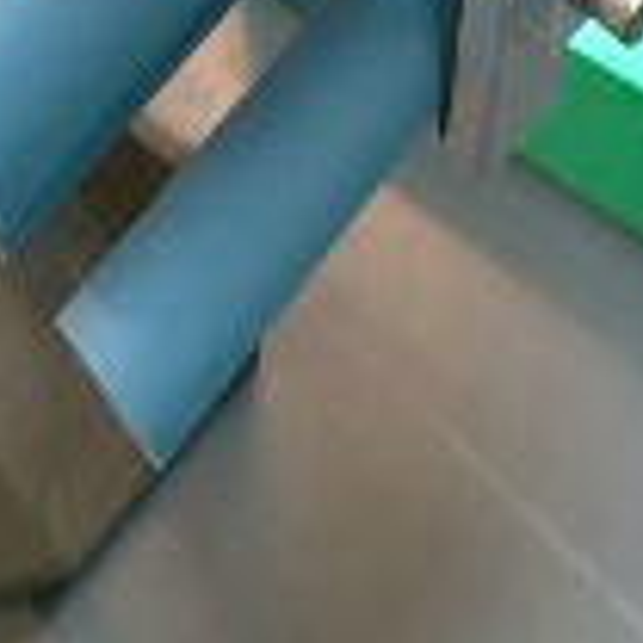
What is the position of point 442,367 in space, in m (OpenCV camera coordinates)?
(0.039, 0.011, 0.316)

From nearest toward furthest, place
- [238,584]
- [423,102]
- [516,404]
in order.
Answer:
[423,102], [238,584], [516,404]

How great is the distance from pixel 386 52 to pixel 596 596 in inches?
7.56

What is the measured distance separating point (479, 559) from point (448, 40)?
0.18 meters

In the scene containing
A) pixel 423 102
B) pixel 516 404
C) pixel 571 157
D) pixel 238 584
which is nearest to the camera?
pixel 423 102

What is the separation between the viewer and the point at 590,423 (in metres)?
0.31

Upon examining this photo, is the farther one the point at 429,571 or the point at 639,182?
the point at 639,182

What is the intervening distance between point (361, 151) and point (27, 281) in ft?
0.73

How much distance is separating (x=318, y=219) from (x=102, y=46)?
0.03m

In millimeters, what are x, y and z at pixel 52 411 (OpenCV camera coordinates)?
(-84, 20, 304)

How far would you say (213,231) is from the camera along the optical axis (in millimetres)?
120

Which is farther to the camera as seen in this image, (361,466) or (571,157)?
(571,157)

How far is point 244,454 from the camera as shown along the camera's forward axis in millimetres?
305

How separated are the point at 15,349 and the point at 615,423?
0.628ft

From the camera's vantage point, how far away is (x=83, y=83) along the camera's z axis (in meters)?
0.11

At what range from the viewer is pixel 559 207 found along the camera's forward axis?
0.34 m

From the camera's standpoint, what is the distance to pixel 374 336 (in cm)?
32.2

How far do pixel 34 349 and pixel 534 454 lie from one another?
0.16m

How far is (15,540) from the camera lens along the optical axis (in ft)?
0.90

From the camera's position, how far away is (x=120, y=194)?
31.8 cm

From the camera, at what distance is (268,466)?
0.30 metres

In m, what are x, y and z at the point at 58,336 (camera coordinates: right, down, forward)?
(-0.085, 0.003, 0.315)
